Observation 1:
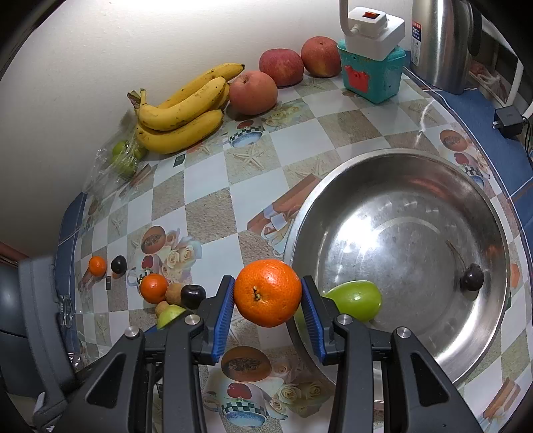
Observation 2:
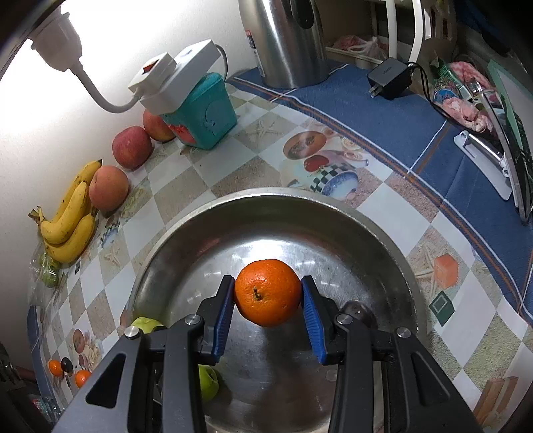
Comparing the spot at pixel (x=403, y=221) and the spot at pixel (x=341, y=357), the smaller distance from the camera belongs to the spot at pixel (x=341, y=357).
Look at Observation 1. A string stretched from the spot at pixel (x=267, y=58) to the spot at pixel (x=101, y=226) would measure forty-three centimetres.
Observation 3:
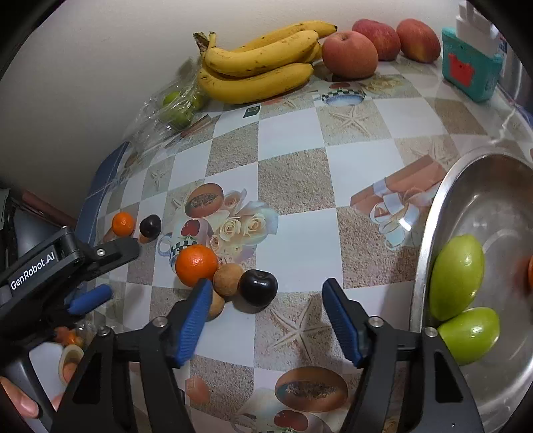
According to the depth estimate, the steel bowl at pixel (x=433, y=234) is nine centimetres from the camera.
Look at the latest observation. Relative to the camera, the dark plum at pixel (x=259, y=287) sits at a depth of thirteen centimetres.
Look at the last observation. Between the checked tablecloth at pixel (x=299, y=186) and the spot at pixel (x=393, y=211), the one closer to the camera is the spot at pixel (x=393, y=211).
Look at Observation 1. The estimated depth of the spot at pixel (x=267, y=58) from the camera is twenty-four centimetres.
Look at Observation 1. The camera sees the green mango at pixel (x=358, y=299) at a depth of thirteen centimetres.
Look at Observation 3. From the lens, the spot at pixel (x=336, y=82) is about twenty centimetres away.
